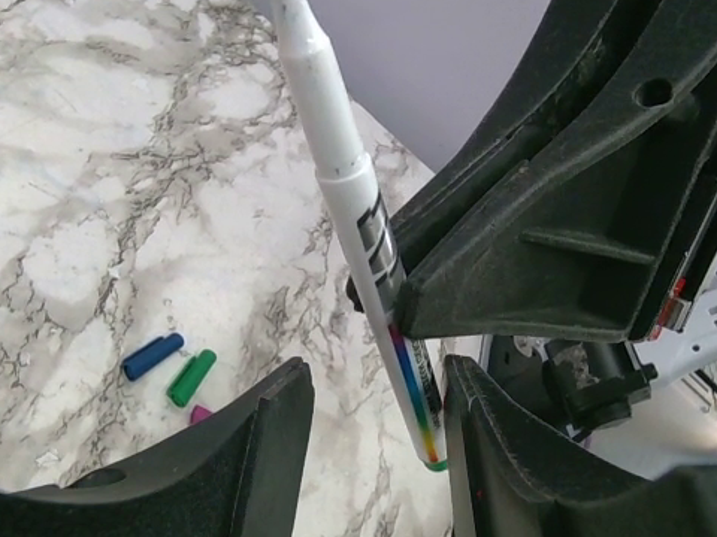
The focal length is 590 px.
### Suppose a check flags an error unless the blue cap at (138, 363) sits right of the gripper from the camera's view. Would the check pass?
no

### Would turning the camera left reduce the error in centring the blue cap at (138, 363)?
yes

